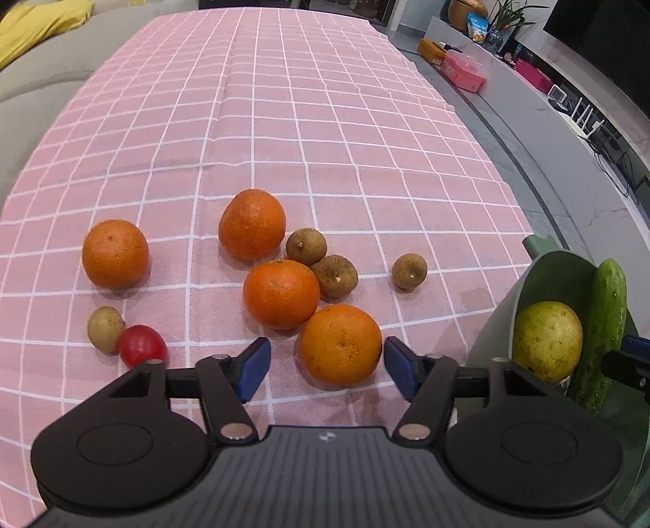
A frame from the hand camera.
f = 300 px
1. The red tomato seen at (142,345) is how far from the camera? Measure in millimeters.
140 millimeters
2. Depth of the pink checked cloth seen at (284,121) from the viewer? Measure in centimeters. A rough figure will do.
29 centimeters
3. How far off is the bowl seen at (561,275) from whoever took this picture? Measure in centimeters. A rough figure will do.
17 centimeters
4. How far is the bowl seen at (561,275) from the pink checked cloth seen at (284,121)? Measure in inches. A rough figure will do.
12 inches
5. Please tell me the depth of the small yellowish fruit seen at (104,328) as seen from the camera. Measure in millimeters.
139 millimeters
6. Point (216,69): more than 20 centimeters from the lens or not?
yes
